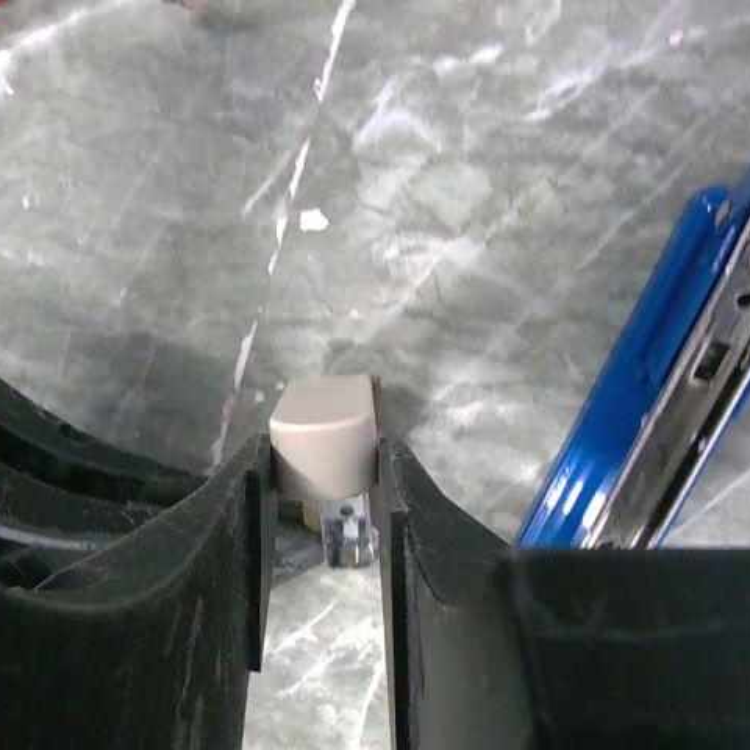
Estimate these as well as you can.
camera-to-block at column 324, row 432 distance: 0.130 metres
